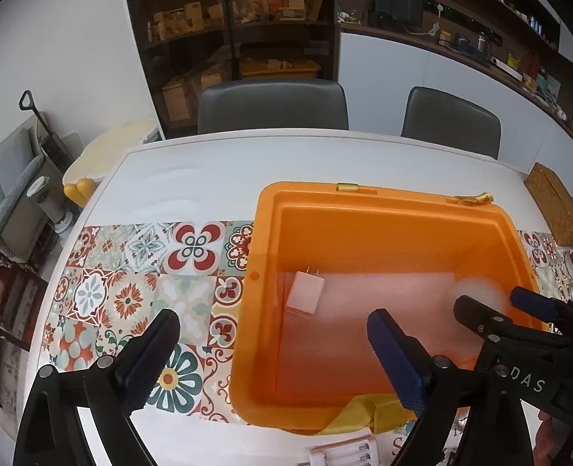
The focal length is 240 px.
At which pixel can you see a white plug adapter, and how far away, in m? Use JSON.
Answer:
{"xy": [305, 293], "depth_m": 0.272}

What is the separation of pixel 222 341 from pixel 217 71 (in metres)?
1.172

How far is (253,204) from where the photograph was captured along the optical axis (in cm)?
40.6

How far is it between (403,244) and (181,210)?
1.174ft

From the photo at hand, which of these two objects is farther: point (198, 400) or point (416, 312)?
point (416, 312)

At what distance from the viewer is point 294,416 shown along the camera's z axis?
108 millimetres

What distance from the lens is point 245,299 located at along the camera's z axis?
153 millimetres

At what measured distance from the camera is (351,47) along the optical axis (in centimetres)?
70.3

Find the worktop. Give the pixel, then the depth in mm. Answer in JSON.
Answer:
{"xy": [197, 181], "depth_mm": 451}

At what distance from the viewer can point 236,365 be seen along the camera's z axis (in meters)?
0.126

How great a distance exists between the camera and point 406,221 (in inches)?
8.86

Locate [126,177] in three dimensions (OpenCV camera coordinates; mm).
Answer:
(-381, -139, 481)

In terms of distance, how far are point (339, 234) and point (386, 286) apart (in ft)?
0.378

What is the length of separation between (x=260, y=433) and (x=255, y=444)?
15mm

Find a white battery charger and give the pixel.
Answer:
(342, 460)

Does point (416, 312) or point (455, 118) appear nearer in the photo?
point (416, 312)

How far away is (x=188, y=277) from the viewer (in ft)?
1.058

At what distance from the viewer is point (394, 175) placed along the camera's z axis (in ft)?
1.504

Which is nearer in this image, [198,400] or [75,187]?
[198,400]

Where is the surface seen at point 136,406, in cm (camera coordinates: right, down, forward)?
(-5.1, 6.0, 5.6)
